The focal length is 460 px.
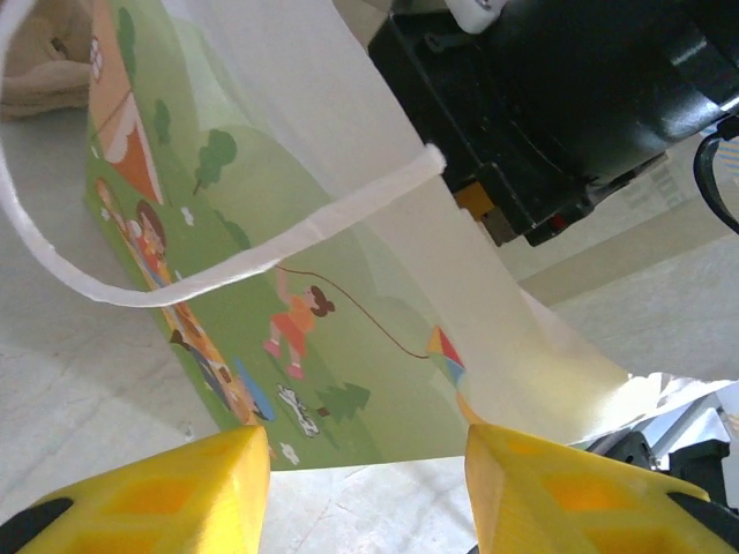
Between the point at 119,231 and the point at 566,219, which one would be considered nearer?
the point at 566,219

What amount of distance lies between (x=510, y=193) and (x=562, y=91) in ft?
0.09

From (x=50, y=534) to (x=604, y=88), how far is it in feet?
0.42

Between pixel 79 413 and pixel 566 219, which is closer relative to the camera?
pixel 566 219

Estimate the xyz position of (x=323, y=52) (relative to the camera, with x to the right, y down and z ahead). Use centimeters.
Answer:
(-0.8, -4.5, 9.0)

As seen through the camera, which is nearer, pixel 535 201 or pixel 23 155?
pixel 535 201

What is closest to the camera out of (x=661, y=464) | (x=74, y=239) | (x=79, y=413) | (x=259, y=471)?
(x=259, y=471)

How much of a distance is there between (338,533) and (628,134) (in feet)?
0.97

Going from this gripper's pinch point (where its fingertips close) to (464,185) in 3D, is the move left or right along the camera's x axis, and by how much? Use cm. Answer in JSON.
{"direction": "right", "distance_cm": 2.4}

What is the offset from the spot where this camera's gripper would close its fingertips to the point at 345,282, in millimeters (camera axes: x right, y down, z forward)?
(-5, -34, 32)

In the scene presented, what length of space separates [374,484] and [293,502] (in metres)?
0.06

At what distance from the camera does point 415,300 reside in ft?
0.35

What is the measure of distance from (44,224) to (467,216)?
28.9cm

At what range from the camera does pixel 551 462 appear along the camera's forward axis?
7.2 cm

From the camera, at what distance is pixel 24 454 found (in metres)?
0.24

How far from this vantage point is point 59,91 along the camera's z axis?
25.8cm

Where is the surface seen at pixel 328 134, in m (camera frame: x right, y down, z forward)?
(-0.007, -0.031, 0.098)

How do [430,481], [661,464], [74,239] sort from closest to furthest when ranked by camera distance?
[74,239] < [430,481] < [661,464]

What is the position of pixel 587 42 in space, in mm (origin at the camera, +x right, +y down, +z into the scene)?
(49, -52, 99)

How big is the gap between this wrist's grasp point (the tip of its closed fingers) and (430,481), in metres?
0.29

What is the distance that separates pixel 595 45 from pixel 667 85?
17mm

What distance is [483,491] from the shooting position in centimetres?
8.1

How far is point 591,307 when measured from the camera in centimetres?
20.5

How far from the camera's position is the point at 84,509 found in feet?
0.20

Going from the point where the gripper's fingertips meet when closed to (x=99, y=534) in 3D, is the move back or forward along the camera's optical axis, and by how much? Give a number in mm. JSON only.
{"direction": "back", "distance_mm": 36}

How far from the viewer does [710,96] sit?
0.310ft

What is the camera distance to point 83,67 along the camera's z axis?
0.876ft
